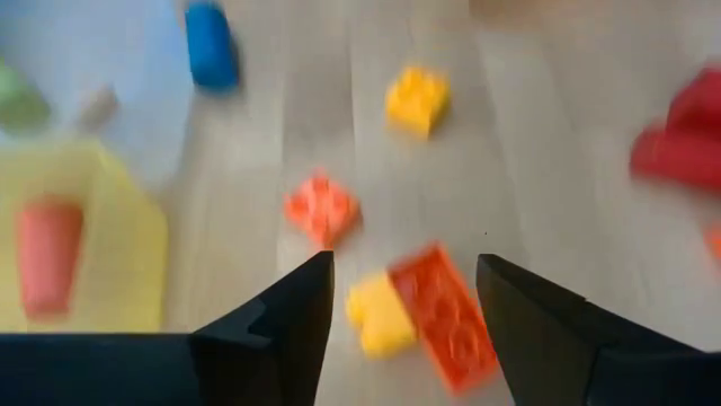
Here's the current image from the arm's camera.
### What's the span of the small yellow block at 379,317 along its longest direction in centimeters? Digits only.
4

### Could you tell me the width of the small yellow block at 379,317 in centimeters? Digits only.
2

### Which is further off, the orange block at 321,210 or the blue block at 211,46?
blue block

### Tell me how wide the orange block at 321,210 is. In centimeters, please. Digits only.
4

